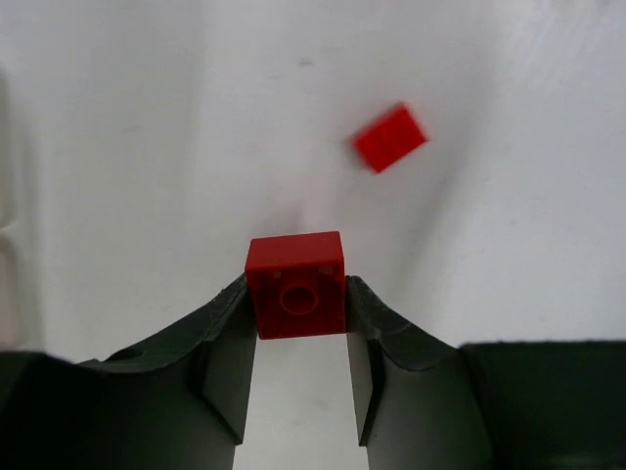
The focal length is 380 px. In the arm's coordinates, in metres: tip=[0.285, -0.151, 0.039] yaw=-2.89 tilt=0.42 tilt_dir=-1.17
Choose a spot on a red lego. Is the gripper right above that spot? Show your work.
Red lego: pixel (294, 271)
Going straight down, the gripper lands at: (300, 282)
Error right in the image ~ 0.000 m
Error up in the image ~ 0.017 m
Image right, in the arm's axes = (cos(yaw), sin(yaw)) = (cos(-2.89), sin(-2.89)) = (-0.969, -0.249)
Image up, in the arm's axes = (-sin(yaw), cos(yaw)) = (0.249, -0.969)
Move = error right * image right + error up * image up = 0.000 * (-0.969, -0.249) + 0.017 * (0.249, -0.969) = (0.004, -0.016) m
New position = tip + move = (0.285, -0.151) + (0.004, -0.016) = (0.289, -0.167) m
Distance to move = sqrt(0.004**2 + (-0.016)**2) = 0.016 m
Lined up (within 0.02 m)? 0.016 < 0.02, so yes
